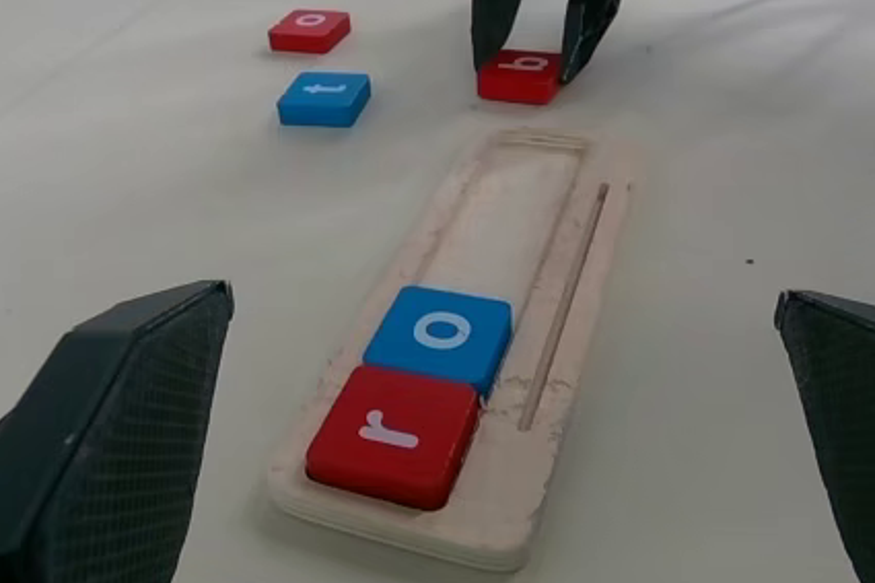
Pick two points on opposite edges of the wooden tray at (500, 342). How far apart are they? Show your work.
Actual size ≈ 6.1 cm
Edges: (365, 304), (581, 366)
Apparent size = √((581 - 365)² + (366 - 304)²) = 225 px
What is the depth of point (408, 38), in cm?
38.9
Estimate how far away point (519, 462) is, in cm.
17.9
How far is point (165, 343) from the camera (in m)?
0.08
